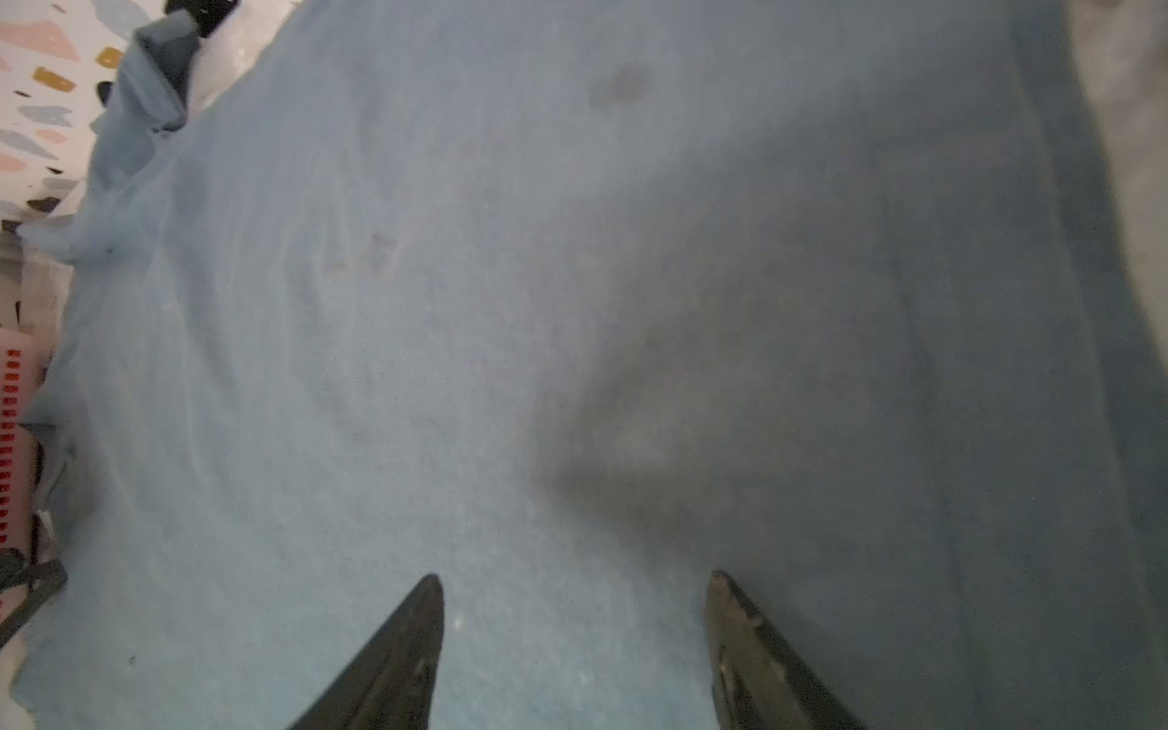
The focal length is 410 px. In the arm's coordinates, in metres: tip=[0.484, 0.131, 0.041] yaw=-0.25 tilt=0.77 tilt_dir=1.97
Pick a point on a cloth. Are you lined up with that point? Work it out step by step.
Cloth: at (569, 305)
Where the gripper would land if it went straight down: (608, 568)
Offset right in the picture: about -0.010 m
Offset up in the picture: about 0.069 m
Picture right, in the arm's axes = (cos(yaw), sin(yaw)) = (cos(-0.25), sin(-0.25)) = (0.969, -0.247)
Picture up, in the arm's axes = (-sin(yaw), cos(yaw)) = (0.247, 0.969)
Move = offset right * picture right + offset up * picture up = -0.010 * (0.969, -0.247) + 0.069 * (0.247, 0.969) = (0.007, 0.069) m
Target = tip + move = (0.484, 0.131) + (0.007, 0.069) = (0.491, 0.200) m
Distance to move = sqrt(0.007^2 + 0.069^2) = 0.069 m
Lined up (within 0.02 m)? 0.069 >= 0.02, so no
